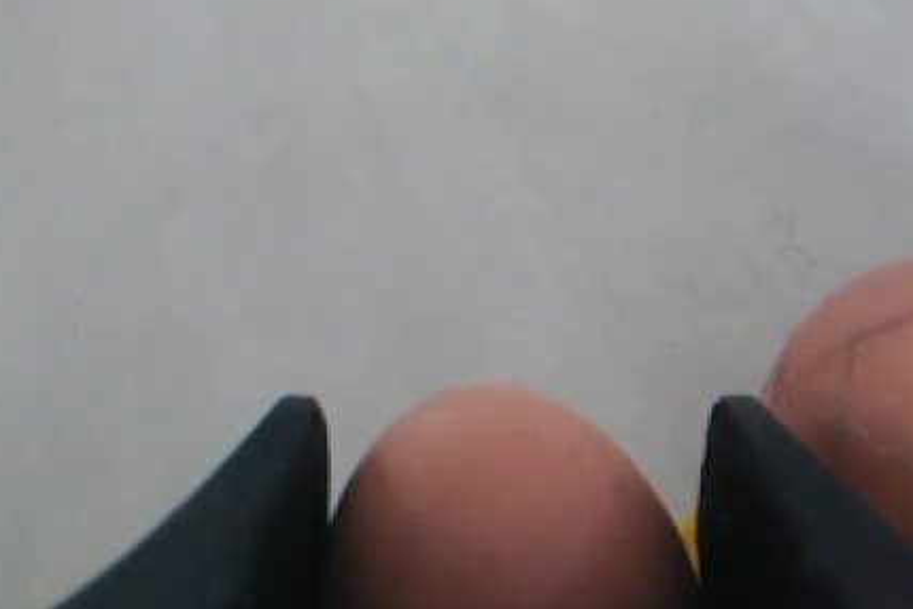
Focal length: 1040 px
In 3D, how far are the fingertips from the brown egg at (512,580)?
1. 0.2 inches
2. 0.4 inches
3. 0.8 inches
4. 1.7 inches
3
